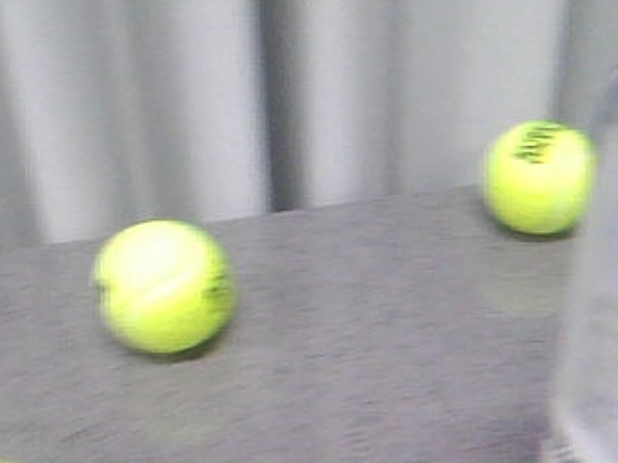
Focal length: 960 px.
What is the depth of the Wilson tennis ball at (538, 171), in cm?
55.7
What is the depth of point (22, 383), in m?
0.489
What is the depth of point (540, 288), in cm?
55.3
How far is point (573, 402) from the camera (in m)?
0.303
